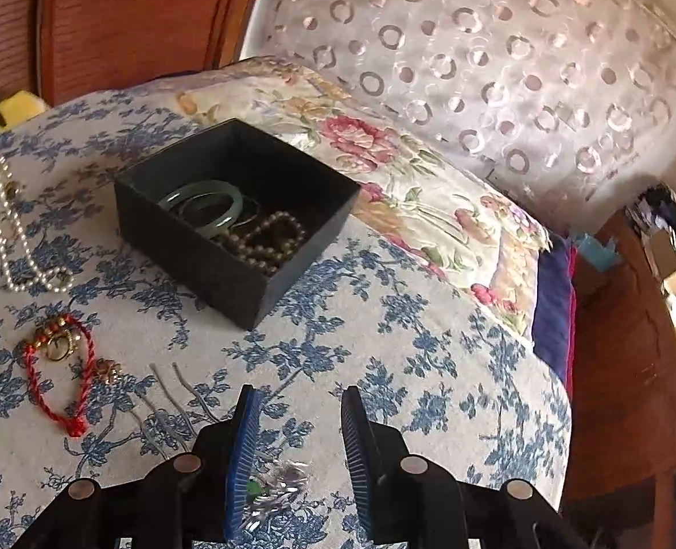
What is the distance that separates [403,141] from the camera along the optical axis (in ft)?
3.93

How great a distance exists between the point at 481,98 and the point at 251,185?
1864 millimetres

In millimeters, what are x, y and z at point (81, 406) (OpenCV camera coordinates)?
(-140, 70, 146)

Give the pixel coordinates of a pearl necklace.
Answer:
(15, 233)

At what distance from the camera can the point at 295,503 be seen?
0.16 meters

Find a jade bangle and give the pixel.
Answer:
[202, 205]

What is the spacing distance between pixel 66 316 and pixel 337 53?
214.5 cm

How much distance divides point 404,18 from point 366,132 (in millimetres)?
1039

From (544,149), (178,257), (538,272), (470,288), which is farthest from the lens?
(544,149)

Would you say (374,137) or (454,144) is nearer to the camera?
(374,137)

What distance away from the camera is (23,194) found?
0.703 feet

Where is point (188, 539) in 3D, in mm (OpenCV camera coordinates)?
(-28, 51, 49)

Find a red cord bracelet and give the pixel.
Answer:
(58, 377)

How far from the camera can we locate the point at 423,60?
167.0cm

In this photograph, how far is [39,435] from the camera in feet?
0.41

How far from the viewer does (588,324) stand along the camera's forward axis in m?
1.40

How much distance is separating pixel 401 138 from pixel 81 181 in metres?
1.14

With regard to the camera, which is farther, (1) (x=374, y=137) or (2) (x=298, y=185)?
(1) (x=374, y=137)

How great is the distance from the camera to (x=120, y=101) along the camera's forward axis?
1.133 ft

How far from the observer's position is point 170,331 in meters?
0.20
